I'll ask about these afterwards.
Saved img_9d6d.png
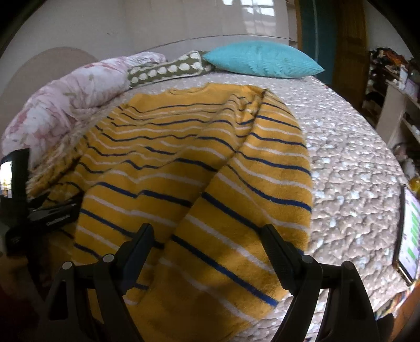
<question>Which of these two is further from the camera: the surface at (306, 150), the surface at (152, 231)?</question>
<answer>The surface at (306, 150) is farther.</answer>
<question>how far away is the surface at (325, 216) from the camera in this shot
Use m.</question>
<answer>Its depth is about 0.131 metres.</answer>
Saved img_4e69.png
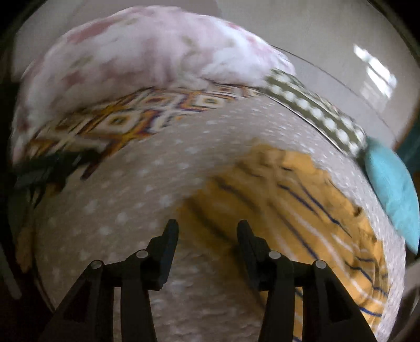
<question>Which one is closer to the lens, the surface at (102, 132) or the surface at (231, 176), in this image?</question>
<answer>The surface at (231, 176) is closer to the camera.</answer>
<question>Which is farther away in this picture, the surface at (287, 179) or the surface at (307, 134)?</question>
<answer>That's the surface at (307, 134).</answer>
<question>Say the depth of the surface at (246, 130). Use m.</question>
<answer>0.310 metres or so.</answer>
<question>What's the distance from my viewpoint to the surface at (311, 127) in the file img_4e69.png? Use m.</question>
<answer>The surface at (311, 127) in the file img_4e69.png sits about 0.427 metres away.</answer>
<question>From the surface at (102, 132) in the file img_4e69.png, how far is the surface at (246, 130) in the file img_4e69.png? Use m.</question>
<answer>Around 0.278 metres.</answer>
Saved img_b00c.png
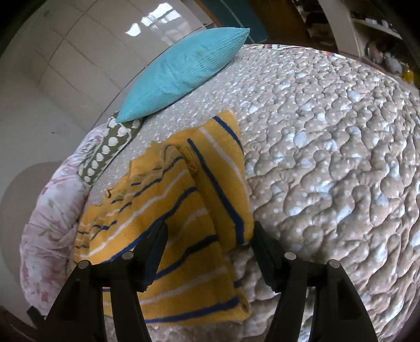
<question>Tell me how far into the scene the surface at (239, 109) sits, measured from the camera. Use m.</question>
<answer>0.211 metres.</answer>
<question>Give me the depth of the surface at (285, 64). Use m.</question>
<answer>Estimated at 0.201 metres.</answer>
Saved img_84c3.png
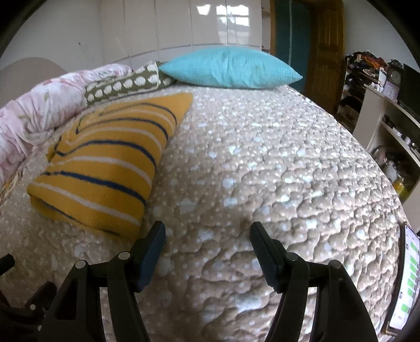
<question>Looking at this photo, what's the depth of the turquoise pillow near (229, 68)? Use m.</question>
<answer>Close to 0.383 metres.</answer>
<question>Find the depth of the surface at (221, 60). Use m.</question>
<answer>I'd say 0.380 metres.</answer>
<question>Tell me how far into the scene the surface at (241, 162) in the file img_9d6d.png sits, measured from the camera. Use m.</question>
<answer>I'd estimate 0.169 metres.</answer>
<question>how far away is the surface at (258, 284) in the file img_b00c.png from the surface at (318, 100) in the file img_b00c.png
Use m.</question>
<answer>Looks like 0.184 metres.</answer>
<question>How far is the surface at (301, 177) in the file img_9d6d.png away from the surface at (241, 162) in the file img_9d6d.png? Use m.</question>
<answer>Around 0.066 metres.</answer>
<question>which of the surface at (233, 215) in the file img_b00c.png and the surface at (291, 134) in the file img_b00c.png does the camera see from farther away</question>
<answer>The surface at (291, 134) in the file img_b00c.png is deeper.</answer>
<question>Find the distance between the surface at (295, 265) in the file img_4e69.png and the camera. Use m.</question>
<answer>The depth is 0.067 metres.</answer>
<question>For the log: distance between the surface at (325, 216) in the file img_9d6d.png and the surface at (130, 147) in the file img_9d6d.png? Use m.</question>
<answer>Looks like 0.291 metres.</answer>
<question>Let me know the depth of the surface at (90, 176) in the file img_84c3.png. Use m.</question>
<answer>The depth is 0.119 metres.</answer>
